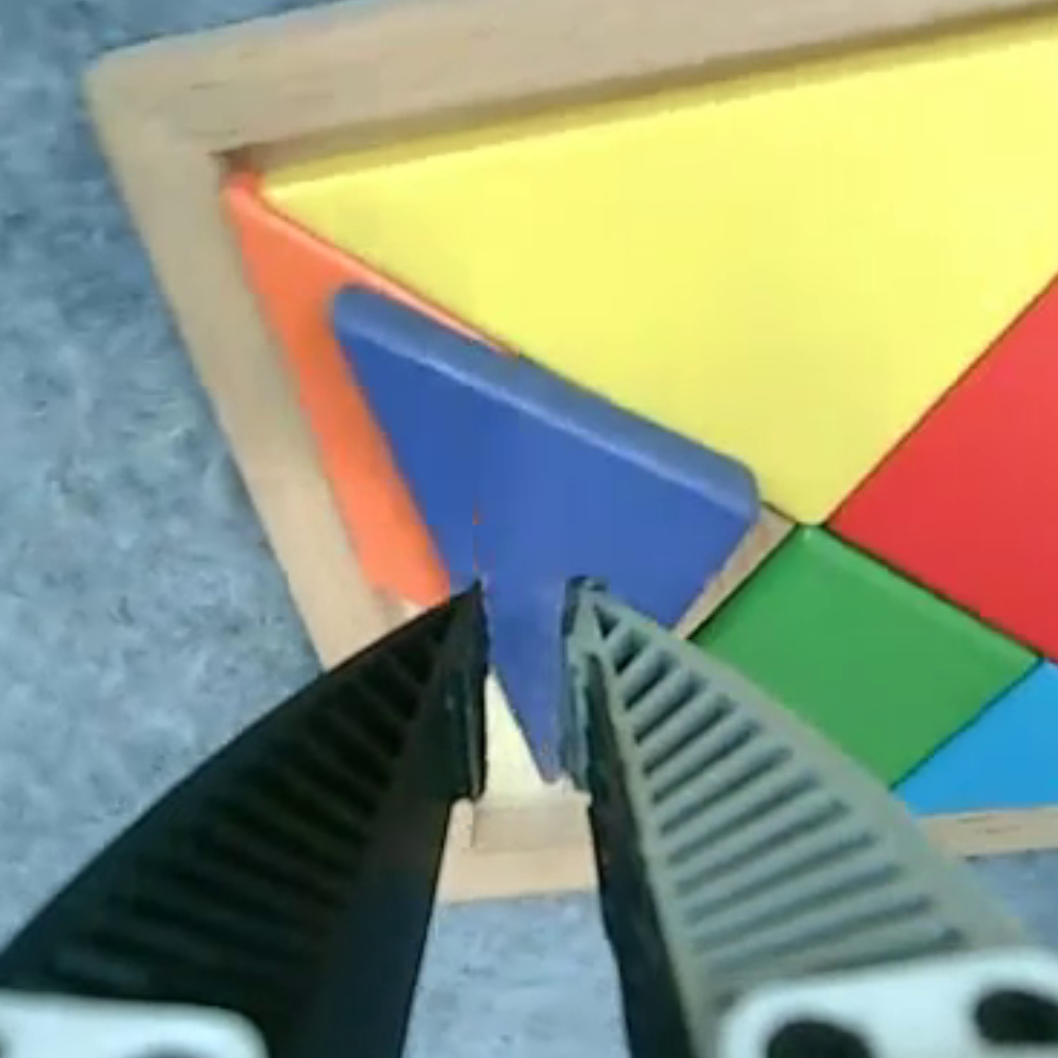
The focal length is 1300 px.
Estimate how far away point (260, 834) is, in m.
0.094
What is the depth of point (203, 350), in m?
0.135
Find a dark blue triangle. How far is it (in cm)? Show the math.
Pixel: (543, 488)
Opposite edges: (434, 539), (666, 429)
Span in pixels = √((666 - 434)² + (539 - 429)²) = 257 px
True span ≈ 2.9 cm
Distance from the camera = focal length × true span / span in pixels = 1300 × 2.9 / 257 = 14.7 cm
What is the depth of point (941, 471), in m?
0.137
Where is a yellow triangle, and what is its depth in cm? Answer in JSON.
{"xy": [768, 258], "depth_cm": 12.5}
